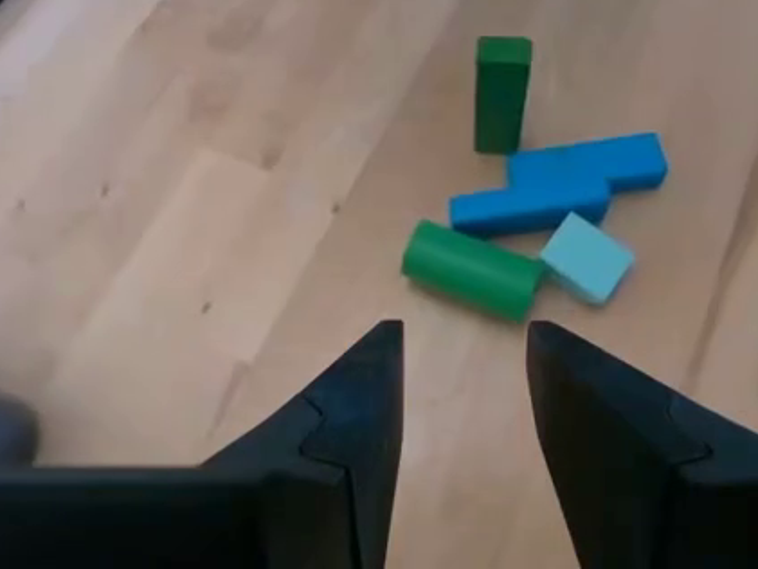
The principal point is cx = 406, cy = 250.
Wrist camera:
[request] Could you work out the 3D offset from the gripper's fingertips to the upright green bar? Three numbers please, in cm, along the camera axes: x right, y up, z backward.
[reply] [3.4, 9.1, -15.7]
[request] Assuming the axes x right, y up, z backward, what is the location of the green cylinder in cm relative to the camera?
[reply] [3.0, -0.7, -26.6]
